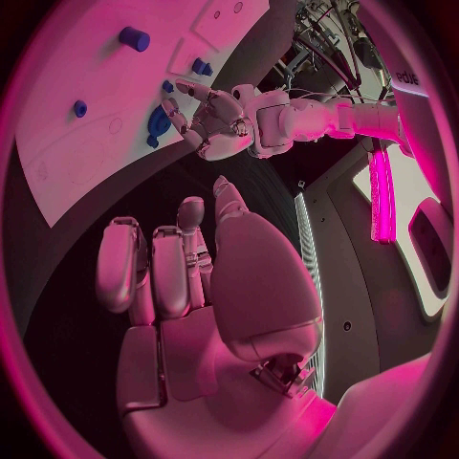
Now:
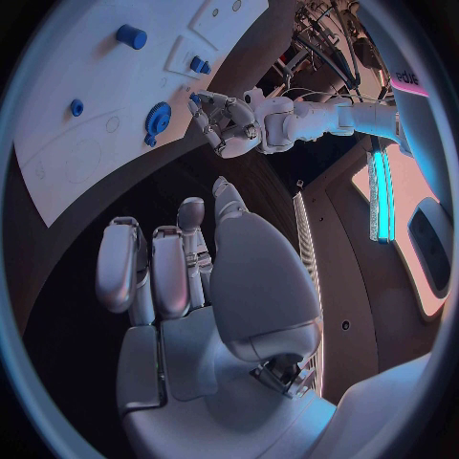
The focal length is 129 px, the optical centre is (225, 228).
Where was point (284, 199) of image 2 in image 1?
[285, 200]
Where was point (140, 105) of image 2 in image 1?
[142, 107]
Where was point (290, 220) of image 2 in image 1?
[291, 220]
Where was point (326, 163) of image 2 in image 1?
[327, 163]
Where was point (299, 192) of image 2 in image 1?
[300, 193]
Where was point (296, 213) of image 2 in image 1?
[297, 213]
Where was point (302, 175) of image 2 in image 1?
[304, 176]
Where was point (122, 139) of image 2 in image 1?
[125, 140]
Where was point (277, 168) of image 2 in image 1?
[278, 169]
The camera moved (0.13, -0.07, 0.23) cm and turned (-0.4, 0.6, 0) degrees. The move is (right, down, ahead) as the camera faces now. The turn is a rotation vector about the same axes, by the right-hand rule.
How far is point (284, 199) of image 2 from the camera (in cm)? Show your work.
Match in image 1: (285, 200)
Lens distortion: small
Corrected for the turn = (285, 200) rotated by (0.4, -0.6, 0) degrees = (283, 199)
Parallax in x = 283 − 284 = -1 px, too small to triangulate
Depth ≈ 237.8 cm
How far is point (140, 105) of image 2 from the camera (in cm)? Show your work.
Match in image 1: (142, 107)
Lens distortion: too large to triangulate
Depth ≈ 14.8 cm
